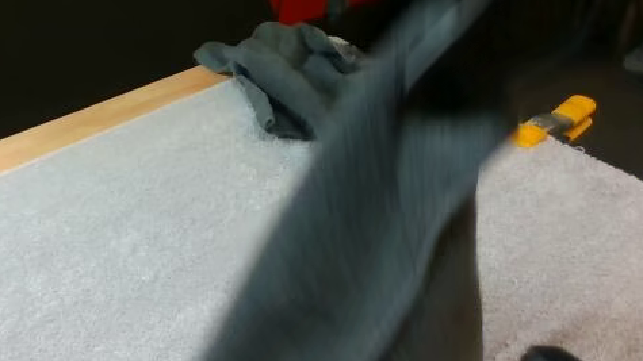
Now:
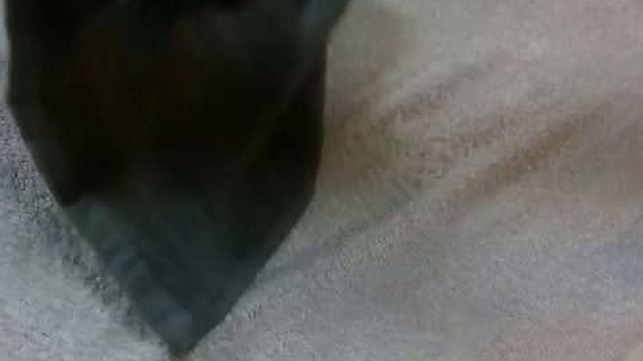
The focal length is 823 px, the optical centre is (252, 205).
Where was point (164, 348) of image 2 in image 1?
out of view
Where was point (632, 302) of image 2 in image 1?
out of view
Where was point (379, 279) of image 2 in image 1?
out of view
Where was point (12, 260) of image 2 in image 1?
out of view
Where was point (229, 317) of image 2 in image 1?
out of view
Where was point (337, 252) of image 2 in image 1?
out of view
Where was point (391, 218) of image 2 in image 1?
out of view
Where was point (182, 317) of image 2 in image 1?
out of view
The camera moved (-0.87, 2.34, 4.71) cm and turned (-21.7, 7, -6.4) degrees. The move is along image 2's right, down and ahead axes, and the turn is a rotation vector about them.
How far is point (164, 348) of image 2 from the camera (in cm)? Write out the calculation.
In image 1: out of view, so can't triangulate
Estimated depth ~ 40.3 cm
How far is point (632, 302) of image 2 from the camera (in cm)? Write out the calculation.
In image 1: out of view, so can't triangulate
Estimated depth ~ 46.6 cm
